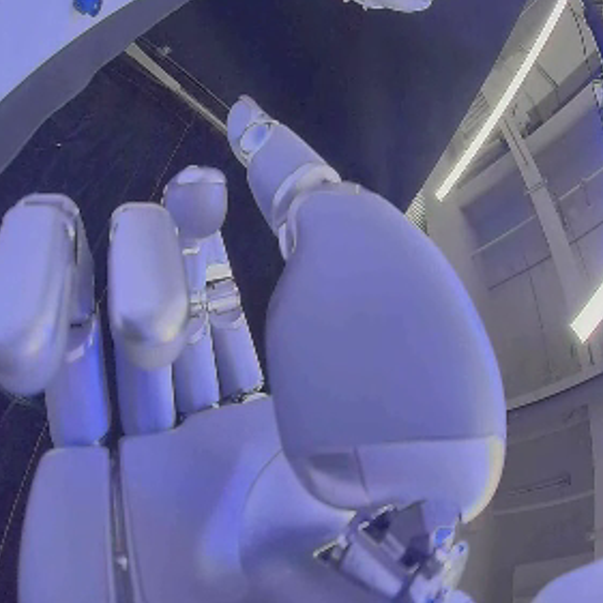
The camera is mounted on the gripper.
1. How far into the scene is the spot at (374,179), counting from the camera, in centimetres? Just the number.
127.0
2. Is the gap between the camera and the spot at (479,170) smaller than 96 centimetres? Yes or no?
No
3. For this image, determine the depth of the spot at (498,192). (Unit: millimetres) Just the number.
2311
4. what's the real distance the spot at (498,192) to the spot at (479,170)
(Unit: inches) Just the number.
10.4
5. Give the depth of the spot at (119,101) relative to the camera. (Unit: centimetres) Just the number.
60.7
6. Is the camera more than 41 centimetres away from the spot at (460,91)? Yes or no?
Yes
